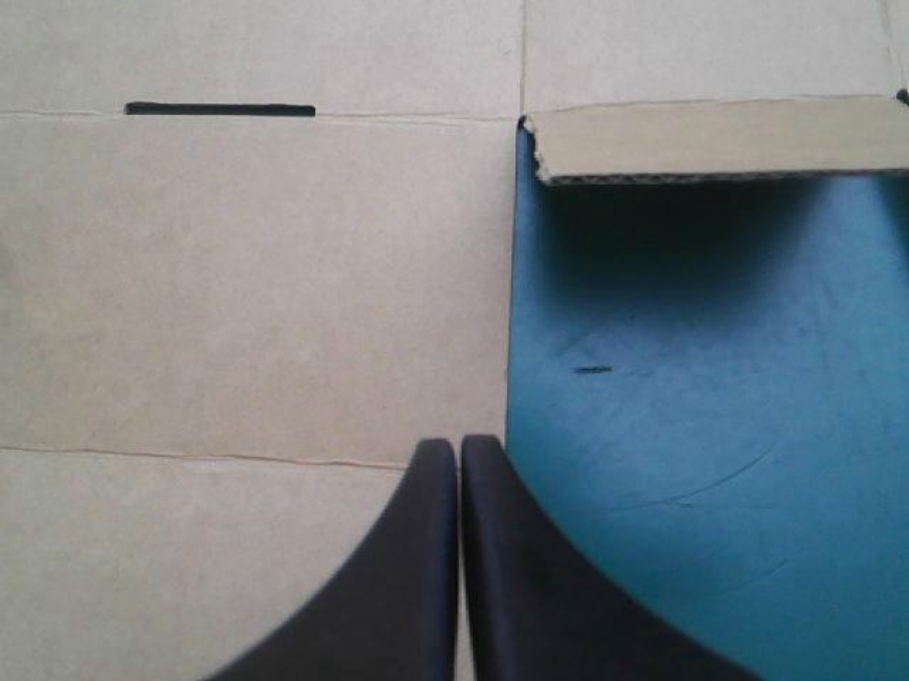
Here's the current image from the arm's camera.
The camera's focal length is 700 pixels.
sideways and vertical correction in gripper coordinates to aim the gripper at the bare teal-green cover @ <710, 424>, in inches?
Right by 2.6 inches, down by 0.8 inches
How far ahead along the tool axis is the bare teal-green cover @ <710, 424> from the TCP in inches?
About 2.2 inches
